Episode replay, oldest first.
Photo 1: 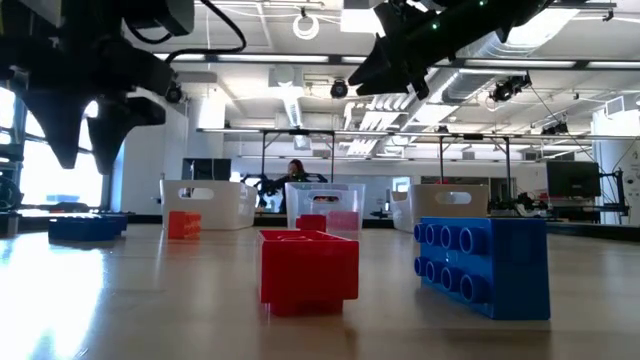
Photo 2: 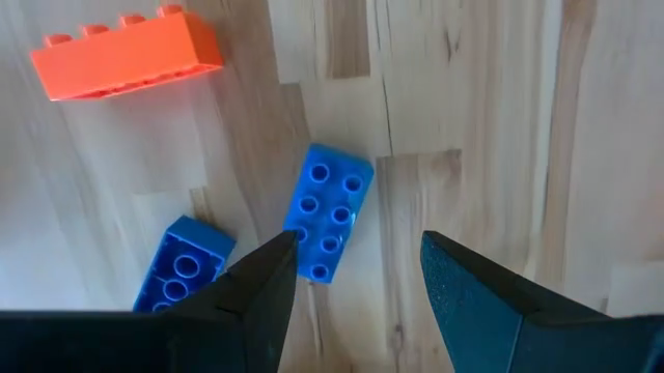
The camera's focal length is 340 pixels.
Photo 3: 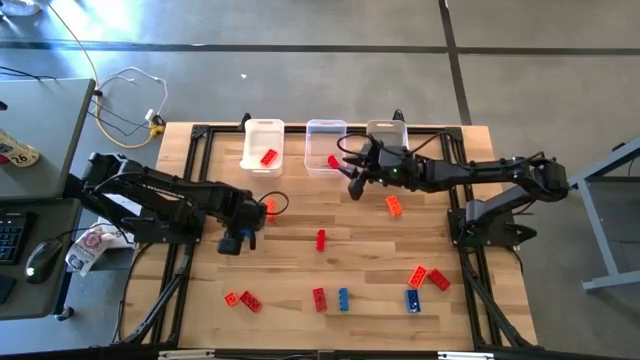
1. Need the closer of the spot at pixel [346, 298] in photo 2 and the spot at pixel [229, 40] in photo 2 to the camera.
The spot at pixel [229, 40] in photo 2
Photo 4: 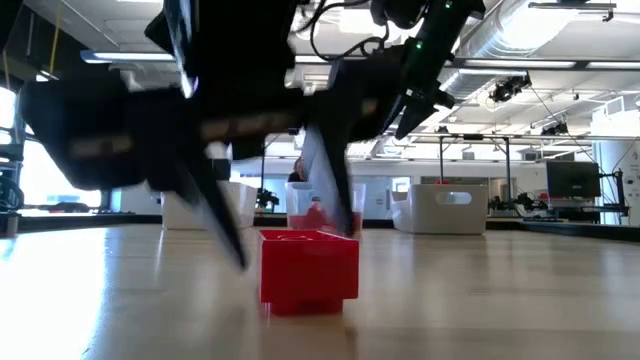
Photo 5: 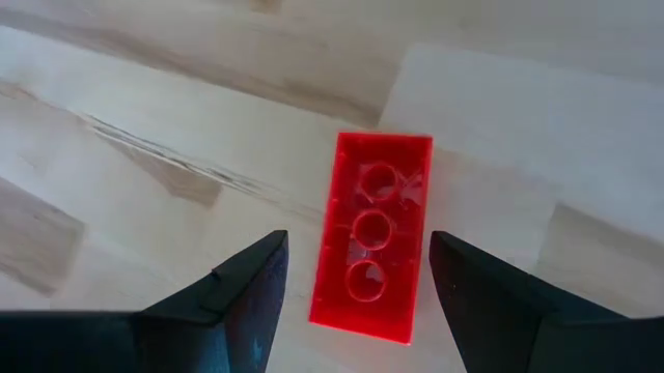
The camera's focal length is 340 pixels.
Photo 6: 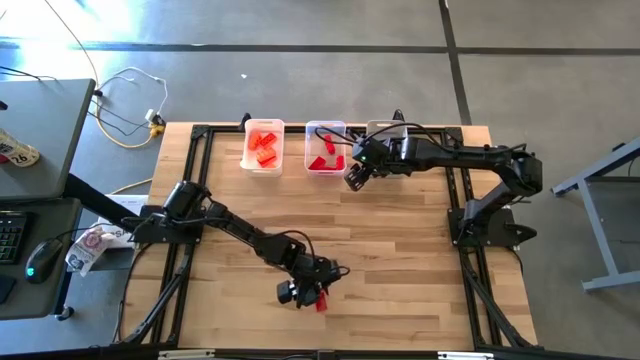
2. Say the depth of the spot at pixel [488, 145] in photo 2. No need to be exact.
~17 cm
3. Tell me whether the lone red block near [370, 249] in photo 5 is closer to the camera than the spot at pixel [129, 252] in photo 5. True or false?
True
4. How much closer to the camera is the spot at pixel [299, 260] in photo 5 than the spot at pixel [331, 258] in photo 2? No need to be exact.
4 cm
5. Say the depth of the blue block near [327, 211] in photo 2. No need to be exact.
~16 cm
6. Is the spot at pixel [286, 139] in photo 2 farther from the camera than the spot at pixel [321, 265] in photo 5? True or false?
True
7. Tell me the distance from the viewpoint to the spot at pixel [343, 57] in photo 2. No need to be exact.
~16 cm
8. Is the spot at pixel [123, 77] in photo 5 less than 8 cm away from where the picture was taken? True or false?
False
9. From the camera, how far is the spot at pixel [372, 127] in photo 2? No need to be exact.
~17 cm
